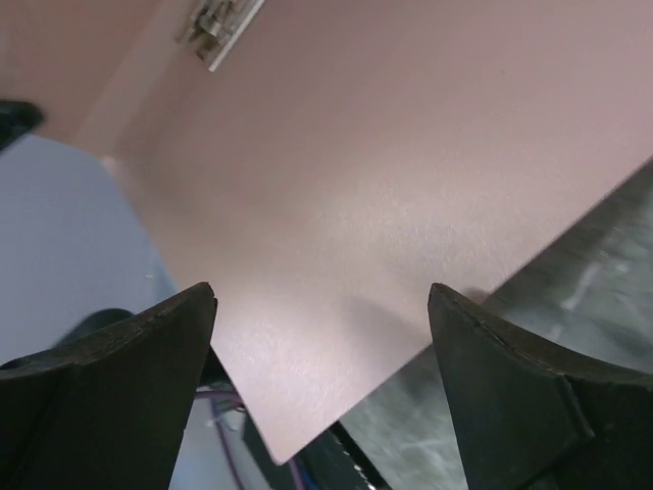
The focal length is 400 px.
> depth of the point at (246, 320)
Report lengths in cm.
Its depth is about 21.4 cm.
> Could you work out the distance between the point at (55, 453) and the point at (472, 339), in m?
Close to 0.088 m.
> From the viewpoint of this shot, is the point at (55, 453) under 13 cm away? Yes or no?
yes
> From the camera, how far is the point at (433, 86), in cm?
About 16.5 cm.
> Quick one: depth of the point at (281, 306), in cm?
That's 20.1 cm.
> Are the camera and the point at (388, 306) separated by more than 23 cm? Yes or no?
no
